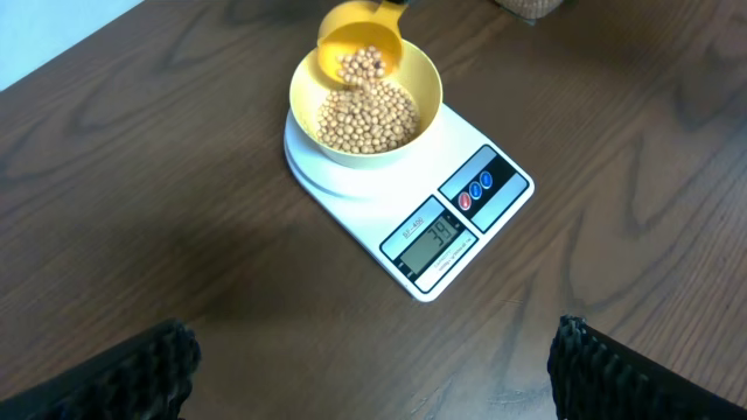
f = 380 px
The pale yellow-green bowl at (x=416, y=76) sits 0.269 m from the gripper's fingertips.
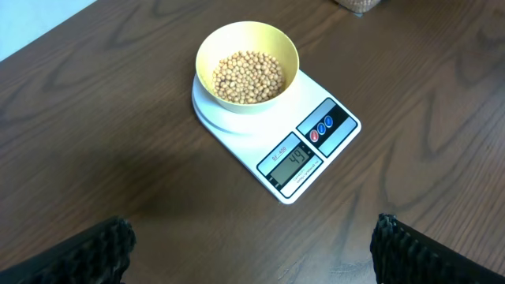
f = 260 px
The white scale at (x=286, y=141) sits 0.234 m from the gripper's fingertips.
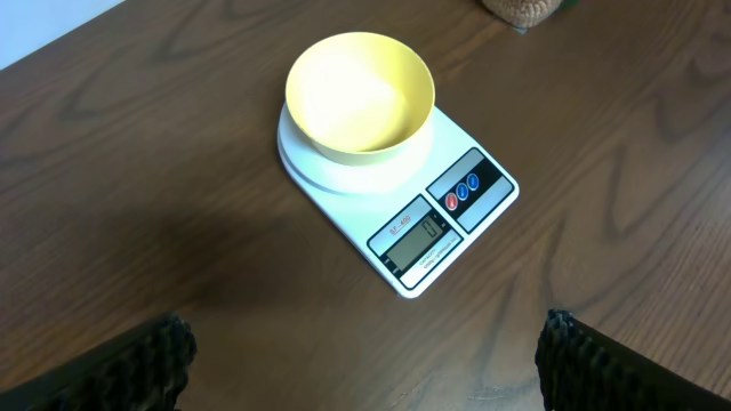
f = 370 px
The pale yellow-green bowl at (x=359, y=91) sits 0.277 m from the gripper's fingertips.
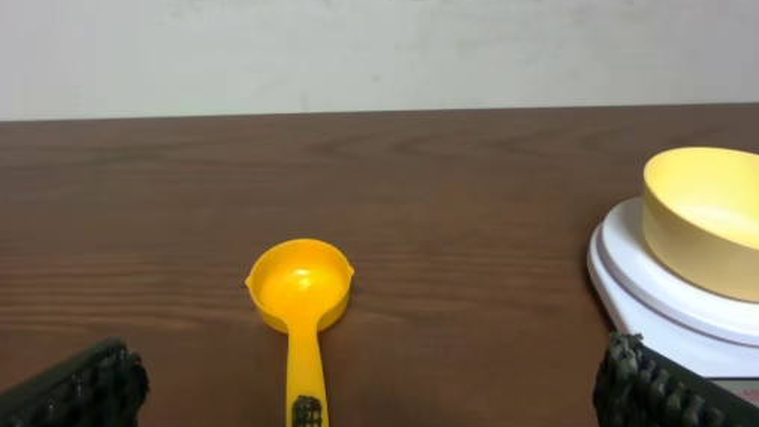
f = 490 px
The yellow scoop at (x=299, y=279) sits 0.240 m from the gripper's fingertips.
